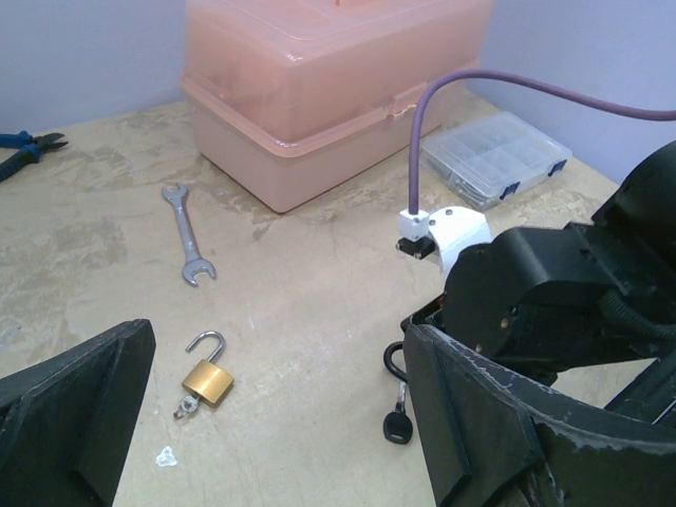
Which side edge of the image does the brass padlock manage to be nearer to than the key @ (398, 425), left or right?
Left.

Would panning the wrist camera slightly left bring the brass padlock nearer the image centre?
Yes.

